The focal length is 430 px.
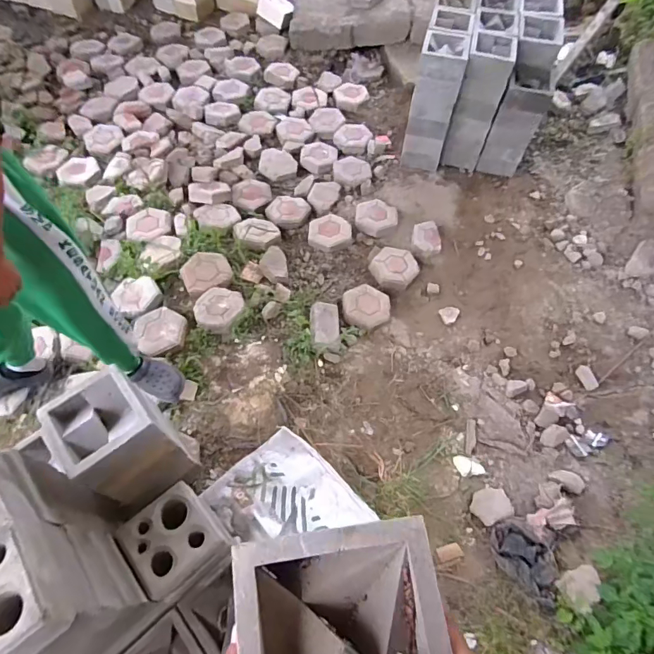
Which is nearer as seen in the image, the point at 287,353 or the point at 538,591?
the point at 538,591

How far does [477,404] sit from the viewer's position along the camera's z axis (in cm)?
166.1

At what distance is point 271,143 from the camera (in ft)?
7.882

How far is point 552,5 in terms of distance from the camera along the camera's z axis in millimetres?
1999

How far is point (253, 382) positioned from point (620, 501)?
51.03 inches

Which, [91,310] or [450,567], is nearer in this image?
[91,310]

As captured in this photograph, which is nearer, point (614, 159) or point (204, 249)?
point (204, 249)

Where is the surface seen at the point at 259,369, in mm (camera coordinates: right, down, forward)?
(-258, 162, 1645)

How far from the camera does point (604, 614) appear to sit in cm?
112.6

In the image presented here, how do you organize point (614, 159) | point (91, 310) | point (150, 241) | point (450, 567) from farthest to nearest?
point (614, 159) → point (150, 241) → point (450, 567) → point (91, 310)

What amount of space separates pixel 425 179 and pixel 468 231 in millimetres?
417

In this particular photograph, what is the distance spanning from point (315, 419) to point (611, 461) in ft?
3.445

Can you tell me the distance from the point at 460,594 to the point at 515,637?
16.5 cm

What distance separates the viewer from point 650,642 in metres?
1.054

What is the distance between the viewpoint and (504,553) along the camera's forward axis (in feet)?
4.310

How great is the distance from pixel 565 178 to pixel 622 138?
0.365 metres

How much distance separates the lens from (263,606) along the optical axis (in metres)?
0.432

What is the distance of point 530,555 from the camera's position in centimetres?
128.7

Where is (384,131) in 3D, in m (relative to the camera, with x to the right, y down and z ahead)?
(0.334, -1.126, 2.499)

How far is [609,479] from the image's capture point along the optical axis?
4.827 feet

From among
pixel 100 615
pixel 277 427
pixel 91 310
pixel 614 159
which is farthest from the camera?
pixel 614 159

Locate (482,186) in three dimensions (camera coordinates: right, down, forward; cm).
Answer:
(82.8, -74.7, 229.9)

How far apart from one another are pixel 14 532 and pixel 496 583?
3.967ft
